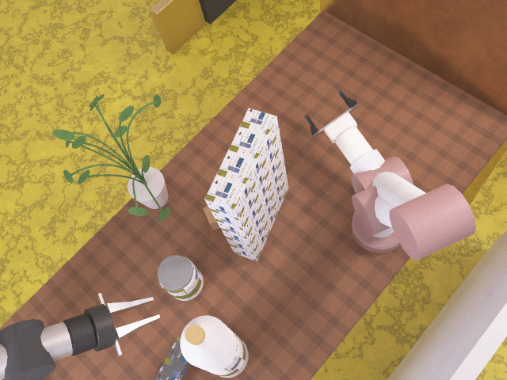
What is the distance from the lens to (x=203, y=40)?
2458mm

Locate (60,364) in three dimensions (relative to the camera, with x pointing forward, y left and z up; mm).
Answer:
(1133, 430, -389)

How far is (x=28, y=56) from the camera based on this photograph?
8.411 feet

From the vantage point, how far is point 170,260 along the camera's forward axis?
3.571ft

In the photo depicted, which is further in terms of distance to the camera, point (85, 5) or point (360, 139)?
point (85, 5)

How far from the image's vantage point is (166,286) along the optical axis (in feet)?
3.497

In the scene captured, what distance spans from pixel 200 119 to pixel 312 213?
1195 mm

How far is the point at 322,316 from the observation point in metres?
1.102

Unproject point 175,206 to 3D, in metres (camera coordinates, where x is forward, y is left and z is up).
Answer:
(1.256, 0.193, -0.040)

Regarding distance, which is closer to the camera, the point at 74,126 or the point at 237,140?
the point at 237,140

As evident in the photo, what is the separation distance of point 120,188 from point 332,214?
1.244 m

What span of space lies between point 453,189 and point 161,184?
0.660 meters

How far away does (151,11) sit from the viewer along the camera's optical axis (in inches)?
87.07

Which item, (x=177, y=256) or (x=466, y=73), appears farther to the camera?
(x=466, y=73)

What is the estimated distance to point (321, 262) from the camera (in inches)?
45.30

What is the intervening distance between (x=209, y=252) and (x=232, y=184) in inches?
13.45

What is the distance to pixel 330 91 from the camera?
4.378ft
